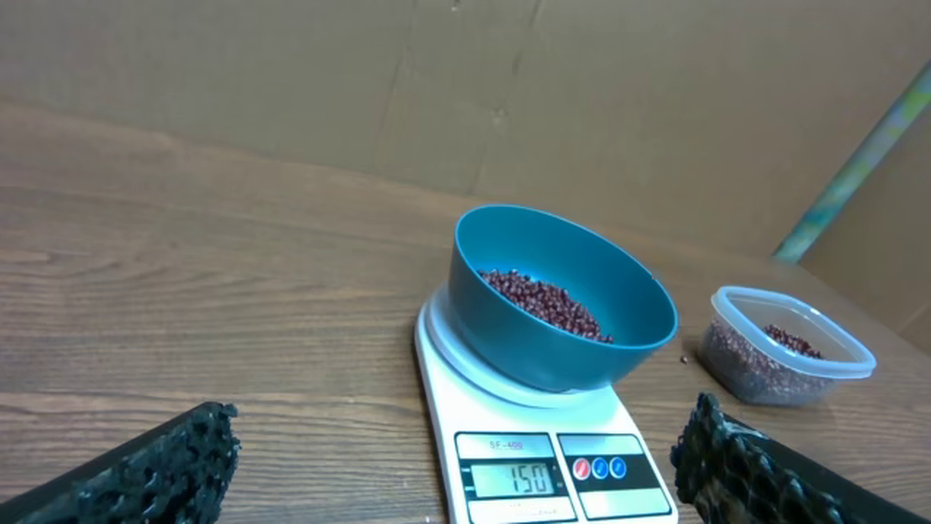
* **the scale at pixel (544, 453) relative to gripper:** 5 centimeters to the right, 17 centimeters down, 14 centimeters forward
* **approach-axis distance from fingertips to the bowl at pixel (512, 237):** 30 centimeters
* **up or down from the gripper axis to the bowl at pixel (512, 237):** Down
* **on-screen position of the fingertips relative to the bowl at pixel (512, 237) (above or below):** Below
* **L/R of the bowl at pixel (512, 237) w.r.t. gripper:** Right
